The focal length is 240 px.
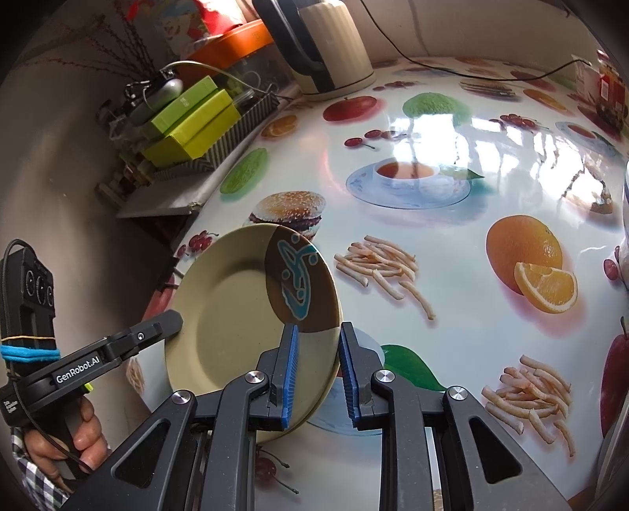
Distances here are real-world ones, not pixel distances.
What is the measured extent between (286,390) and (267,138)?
1.187 feet

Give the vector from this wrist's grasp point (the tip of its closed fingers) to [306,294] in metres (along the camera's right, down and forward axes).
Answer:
(-0.005, -0.022, 0.003)

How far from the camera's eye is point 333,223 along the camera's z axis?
0.195 metres

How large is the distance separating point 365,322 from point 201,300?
0.416 ft

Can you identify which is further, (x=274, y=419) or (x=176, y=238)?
(x=176, y=238)

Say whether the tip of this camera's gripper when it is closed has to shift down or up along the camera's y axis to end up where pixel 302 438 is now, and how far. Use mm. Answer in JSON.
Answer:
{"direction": "down", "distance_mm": 69}

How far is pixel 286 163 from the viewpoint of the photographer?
0.273 meters

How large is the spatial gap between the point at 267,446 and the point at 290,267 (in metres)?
0.121

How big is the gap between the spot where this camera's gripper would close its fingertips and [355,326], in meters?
0.030

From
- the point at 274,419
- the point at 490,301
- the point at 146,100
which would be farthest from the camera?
the point at 146,100

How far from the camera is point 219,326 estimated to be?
16.1cm

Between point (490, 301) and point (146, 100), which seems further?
point (146, 100)

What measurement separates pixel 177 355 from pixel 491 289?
0.224m

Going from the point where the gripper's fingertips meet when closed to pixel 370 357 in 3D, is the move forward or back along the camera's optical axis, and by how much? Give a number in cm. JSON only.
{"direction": "back", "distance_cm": 4.0}

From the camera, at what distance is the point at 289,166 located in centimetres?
26.6

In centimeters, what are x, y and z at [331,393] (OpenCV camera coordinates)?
(1.1, 7.5, 13.1)

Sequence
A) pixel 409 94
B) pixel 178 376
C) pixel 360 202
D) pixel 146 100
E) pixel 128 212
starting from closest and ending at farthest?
pixel 178 376 < pixel 360 202 < pixel 409 94 < pixel 146 100 < pixel 128 212

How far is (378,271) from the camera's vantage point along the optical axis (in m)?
0.158

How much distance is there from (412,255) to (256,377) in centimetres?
12.4

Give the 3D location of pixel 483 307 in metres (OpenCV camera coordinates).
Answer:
(0.100, 0.023, 0.117)

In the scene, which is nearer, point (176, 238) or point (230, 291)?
point (230, 291)

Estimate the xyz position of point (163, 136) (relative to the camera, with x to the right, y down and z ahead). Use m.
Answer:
(-0.286, -0.248, 0.344)

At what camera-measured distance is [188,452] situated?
0.048 metres

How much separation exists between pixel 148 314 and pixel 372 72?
517 millimetres

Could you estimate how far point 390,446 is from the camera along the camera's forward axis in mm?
48

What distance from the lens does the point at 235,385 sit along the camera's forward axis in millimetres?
72

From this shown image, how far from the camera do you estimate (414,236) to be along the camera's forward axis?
0.159 metres
